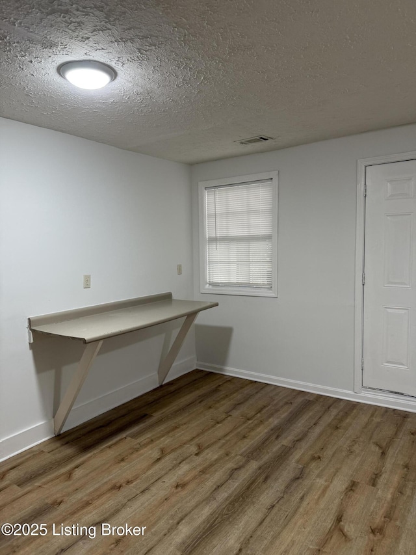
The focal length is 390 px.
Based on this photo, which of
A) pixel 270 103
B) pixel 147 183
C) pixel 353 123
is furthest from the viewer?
pixel 147 183

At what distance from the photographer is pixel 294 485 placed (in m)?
2.19

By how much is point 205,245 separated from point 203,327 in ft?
2.94

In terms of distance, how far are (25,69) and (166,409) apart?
2585 millimetres

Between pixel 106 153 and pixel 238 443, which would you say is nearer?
pixel 238 443

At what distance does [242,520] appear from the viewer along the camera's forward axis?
1928 mm

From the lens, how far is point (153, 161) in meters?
3.71

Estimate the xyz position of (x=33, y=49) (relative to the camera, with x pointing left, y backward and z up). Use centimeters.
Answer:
(75, -166, 98)

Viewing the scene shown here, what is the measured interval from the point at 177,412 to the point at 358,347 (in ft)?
5.32

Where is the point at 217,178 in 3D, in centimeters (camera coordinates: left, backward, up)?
(-10, -402, 102)

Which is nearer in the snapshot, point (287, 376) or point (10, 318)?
point (10, 318)

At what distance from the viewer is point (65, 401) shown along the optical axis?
106 inches

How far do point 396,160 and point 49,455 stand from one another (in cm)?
330

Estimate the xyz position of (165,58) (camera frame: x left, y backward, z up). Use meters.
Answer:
(0.19, -1.77, 1.00)

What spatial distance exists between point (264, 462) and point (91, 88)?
2368mm

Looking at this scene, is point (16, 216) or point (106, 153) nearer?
point (16, 216)

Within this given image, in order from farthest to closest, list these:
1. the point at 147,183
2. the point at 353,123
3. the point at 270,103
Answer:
1. the point at 147,183
2. the point at 353,123
3. the point at 270,103

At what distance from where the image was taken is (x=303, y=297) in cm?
356

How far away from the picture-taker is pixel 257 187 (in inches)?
149

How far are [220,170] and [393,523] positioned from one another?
10.5ft

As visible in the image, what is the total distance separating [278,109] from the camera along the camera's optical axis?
2.52 metres

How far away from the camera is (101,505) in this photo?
6.73 ft

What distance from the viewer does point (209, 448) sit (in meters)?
2.62
